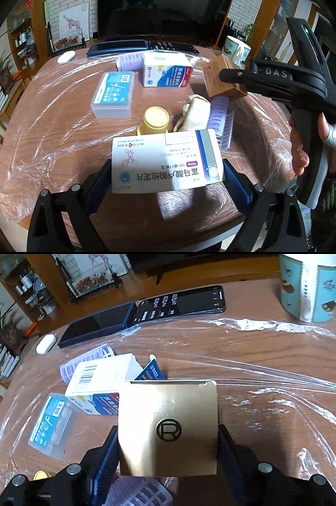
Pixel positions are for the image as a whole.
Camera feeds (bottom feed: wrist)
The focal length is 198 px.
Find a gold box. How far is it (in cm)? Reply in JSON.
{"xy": [168, 427], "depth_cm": 10.7}
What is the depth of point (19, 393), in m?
0.328
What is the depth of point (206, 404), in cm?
11.0
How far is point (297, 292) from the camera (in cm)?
17.4
